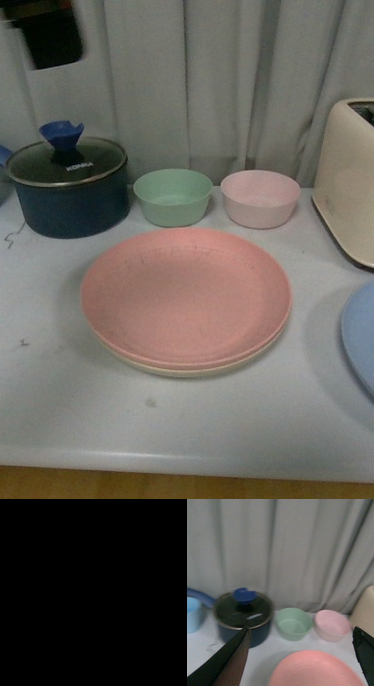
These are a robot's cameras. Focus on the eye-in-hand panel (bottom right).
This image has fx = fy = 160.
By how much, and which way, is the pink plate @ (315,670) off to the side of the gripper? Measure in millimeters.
About 73 millimeters to the right.
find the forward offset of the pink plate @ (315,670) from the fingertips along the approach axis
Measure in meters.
0.171 meters forward.
